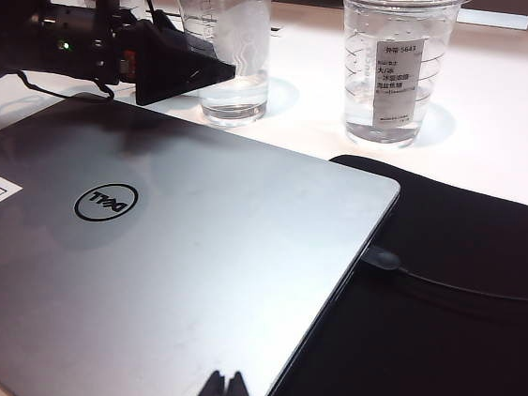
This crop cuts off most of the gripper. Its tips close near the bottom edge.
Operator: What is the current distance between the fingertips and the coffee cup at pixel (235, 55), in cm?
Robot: 31.7 cm
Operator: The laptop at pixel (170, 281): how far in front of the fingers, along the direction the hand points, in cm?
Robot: 11.5 cm
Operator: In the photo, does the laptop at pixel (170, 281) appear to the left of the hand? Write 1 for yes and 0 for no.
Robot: 1
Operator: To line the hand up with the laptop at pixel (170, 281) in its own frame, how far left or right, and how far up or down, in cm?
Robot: left 4.6 cm / down 6.3 cm
